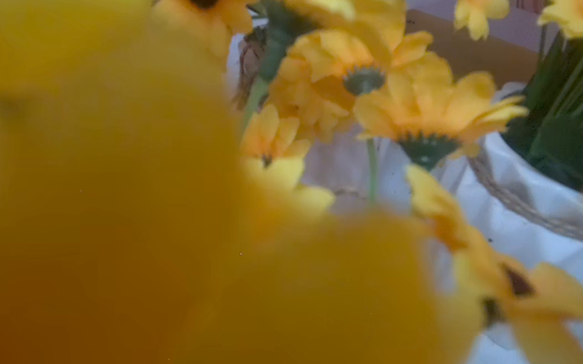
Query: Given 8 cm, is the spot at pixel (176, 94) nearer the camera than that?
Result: Yes.
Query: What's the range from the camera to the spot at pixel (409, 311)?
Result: Roughly 3.5 cm.
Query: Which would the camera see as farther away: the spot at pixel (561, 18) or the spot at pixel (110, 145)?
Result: The spot at pixel (561, 18).
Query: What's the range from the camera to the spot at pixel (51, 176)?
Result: Roughly 2.8 cm.
